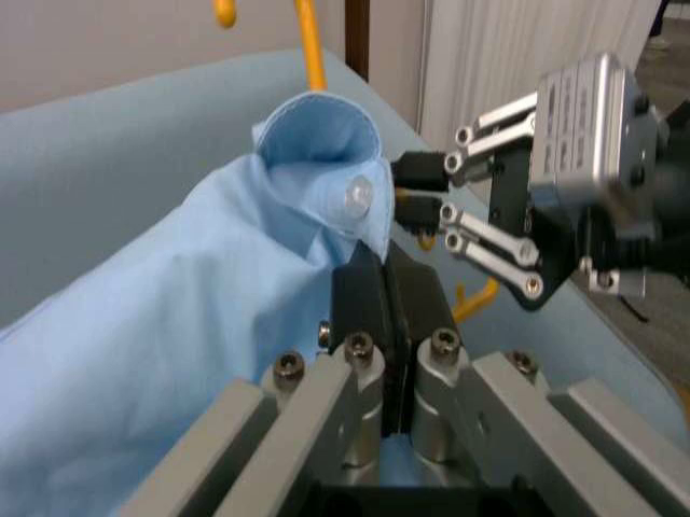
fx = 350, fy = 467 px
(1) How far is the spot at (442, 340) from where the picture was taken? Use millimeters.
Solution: Somewhere near 96 mm.
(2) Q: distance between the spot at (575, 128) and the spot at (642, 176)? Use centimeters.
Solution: ~3 cm
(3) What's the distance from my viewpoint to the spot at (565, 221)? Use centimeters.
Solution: Around 16 cm.
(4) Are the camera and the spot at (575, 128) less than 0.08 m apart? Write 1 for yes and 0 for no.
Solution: 0
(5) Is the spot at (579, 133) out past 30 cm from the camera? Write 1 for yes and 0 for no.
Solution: 0
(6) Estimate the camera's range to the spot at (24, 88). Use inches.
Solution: Around 19 in.
